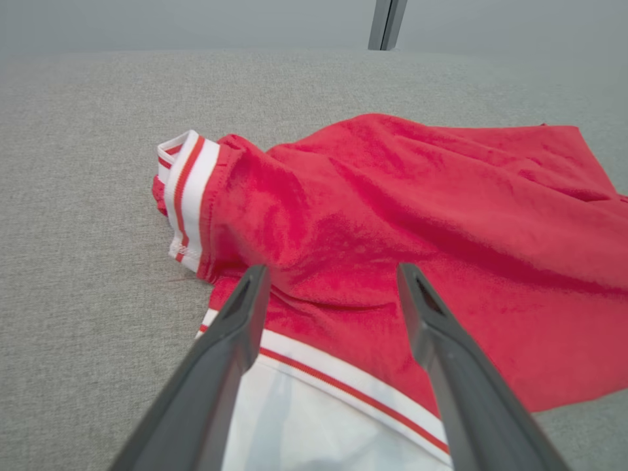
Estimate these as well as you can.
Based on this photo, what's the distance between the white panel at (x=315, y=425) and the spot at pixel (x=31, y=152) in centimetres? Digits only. 26.9
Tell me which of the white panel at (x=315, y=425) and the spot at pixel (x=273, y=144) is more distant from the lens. spot at pixel (x=273, y=144)
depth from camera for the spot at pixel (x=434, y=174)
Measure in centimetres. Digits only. 21.2
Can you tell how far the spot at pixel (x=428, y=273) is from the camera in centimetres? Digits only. 19.0
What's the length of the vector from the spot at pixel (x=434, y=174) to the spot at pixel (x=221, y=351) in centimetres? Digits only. 18.5
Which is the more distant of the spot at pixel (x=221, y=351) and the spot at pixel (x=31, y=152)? spot at pixel (x=31, y=152)
